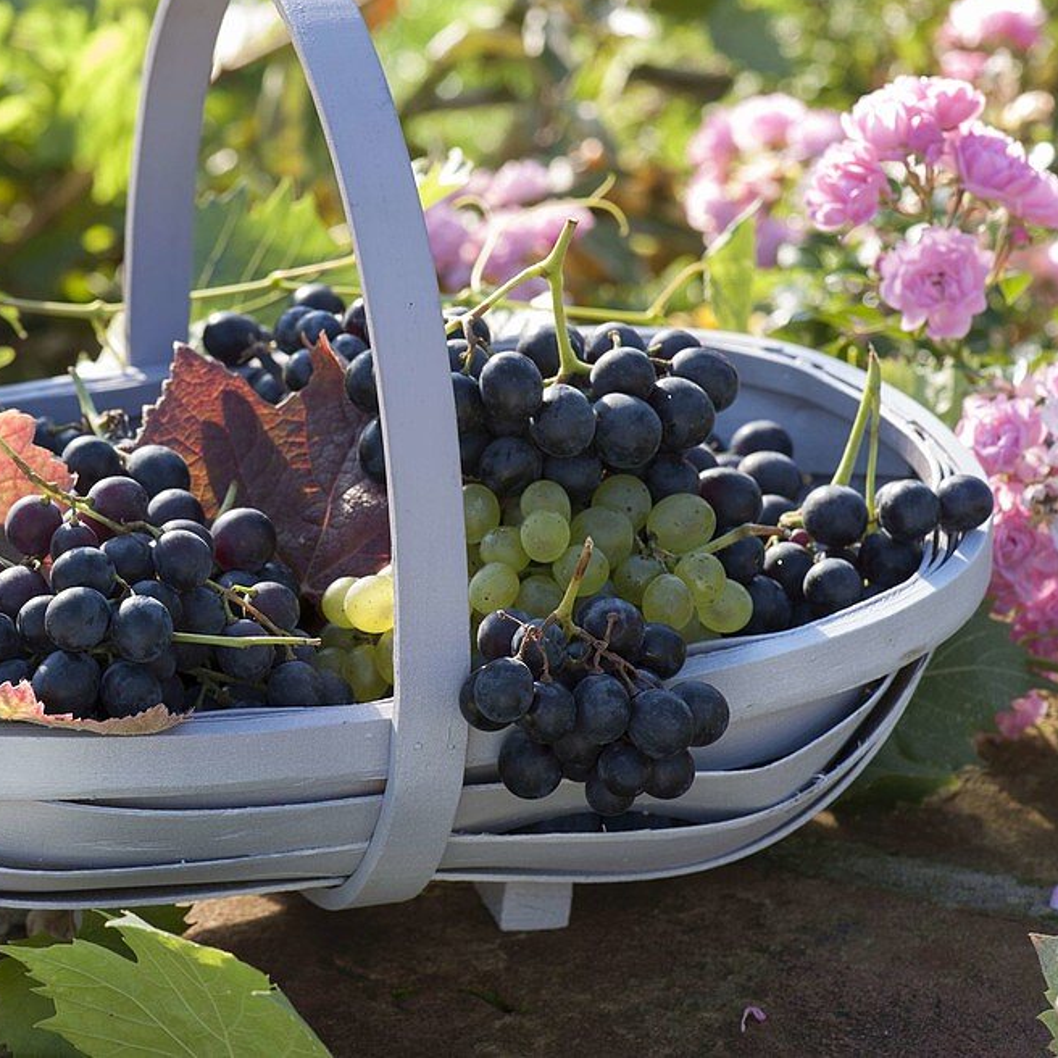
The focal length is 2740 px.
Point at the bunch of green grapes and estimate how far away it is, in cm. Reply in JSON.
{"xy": [362, 634], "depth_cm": 78.2}
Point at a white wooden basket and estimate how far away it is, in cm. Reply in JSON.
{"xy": [276, 765], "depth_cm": 69.5}
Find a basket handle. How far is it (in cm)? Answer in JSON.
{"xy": [387, 320], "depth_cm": 69.0}
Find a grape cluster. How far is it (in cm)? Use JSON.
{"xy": [78, 597], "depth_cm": 70.3}
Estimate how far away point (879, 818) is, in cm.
87.0
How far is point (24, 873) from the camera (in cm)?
71.7
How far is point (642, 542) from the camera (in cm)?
77.5
